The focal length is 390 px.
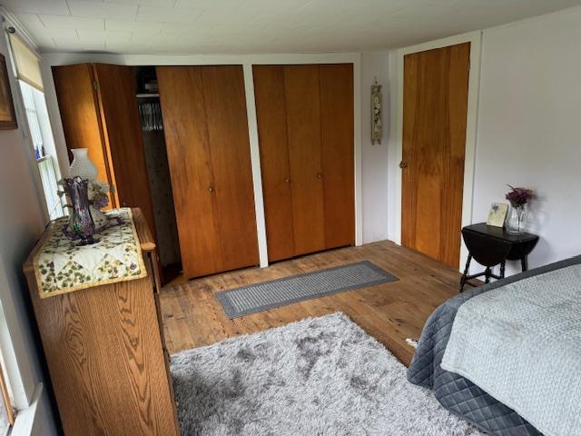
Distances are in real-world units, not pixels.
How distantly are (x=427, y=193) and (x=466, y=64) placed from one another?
1214mm

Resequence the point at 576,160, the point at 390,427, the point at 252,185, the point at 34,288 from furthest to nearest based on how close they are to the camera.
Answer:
the point at 252,185 → the point at 576,160 → the point at 390,427 → the point at 34,288

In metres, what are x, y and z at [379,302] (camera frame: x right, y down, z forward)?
(0.71, 0.67, 3.12)

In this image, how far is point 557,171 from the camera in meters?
2.67

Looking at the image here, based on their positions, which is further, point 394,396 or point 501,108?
point 501,108

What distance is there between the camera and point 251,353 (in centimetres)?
249

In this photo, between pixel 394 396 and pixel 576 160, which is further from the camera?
pixel 576 160

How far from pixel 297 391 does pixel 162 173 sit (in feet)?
8.41

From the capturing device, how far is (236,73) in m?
3.53

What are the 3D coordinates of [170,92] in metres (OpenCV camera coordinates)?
(-1.03, -1.07, 3.37)

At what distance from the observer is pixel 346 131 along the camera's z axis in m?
4.06

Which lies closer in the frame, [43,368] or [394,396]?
[43,368]

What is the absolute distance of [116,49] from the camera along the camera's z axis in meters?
2.96

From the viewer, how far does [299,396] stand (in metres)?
2.10

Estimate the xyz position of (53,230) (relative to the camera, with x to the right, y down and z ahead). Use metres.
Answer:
(-1.10, 0.06, 1.82)

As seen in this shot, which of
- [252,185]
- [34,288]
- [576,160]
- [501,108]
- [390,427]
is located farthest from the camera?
[252,185]

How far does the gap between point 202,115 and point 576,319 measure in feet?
9.88

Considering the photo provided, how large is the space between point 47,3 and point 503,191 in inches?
124

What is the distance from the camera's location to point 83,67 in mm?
2908

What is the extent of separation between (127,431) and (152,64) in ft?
8.99

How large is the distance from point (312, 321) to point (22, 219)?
6.26 feet

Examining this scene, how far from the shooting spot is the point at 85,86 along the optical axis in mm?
2949

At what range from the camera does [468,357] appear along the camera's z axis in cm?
175
